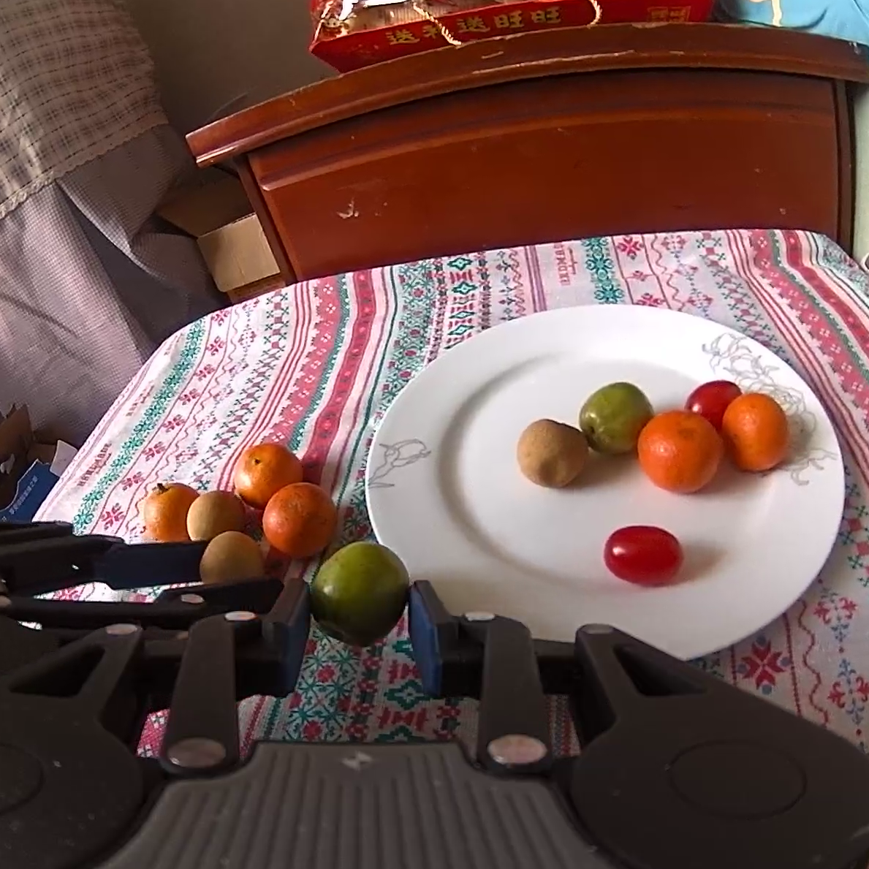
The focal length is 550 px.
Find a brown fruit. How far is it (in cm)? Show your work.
Pixel: (551, 452)
Edges: (540, 486), (561, 423)
Apparent size = sqrt((561 - 540)^2 + (486 - 423)^2) = 66 px
Physical size ≈ 2.5 cm
Depth = focal length * physical size / apparent size = 550 * 2.5 / 66 = 20.8 cm
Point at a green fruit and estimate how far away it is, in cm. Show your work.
Pixel: (359, 601)
Edges: (329, 636), (389, 550)
Apparent size = sqrt((389 - 329)^2 + (636 - 550)^2) = 105 px
Physical size ≈ 2.8 cm
Depth = focal length * physical size / apparent size = 550 * 2.8 / 105 = 14.7 cm
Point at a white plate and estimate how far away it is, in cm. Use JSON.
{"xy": [436, 484], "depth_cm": 22.4}
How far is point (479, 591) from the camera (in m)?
0.176
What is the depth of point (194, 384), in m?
0.391
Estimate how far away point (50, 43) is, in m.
0.379
